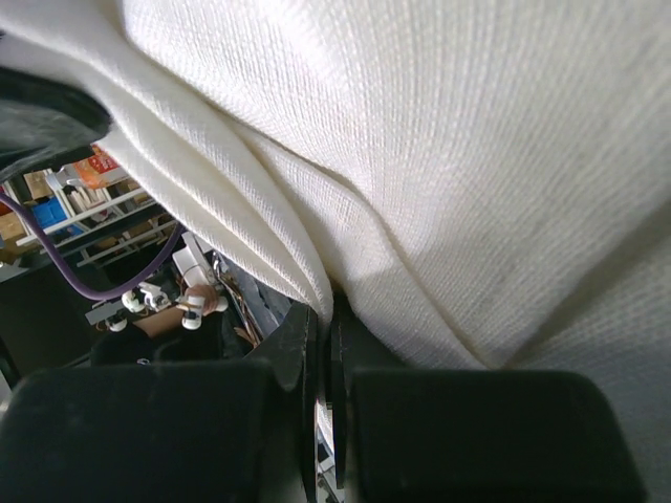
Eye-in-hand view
closer one (the point at column 155, row 190, the point at column 309, row 352) ... The point at column 309, row 352
nearest to cam (the point at column 346, row 74|the point at column 129, row 236) ... The point at column 346, row 74
the point at column 349, row 200 camera depth ... 9 centimetres
